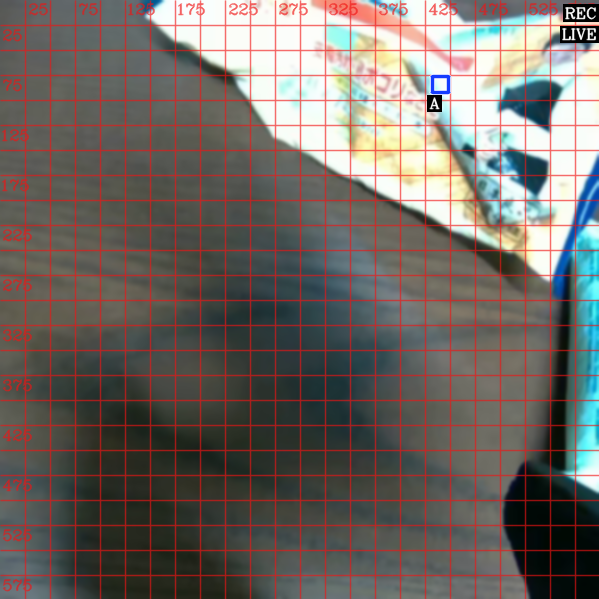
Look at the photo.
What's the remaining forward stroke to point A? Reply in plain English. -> Looks like 158 millimeters.
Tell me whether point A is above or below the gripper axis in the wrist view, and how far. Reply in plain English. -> 55 millimeters up in the tool frame.
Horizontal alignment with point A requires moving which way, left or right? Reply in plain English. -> Hmm, right.
